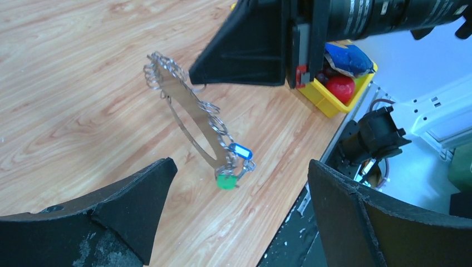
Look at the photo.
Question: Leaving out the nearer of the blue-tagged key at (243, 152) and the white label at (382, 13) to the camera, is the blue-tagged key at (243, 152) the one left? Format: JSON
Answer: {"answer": "yes"}

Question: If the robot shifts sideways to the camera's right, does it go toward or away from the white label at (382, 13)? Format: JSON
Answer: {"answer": "toward"}

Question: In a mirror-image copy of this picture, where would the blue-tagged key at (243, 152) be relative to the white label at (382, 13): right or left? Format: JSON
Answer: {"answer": "right"}

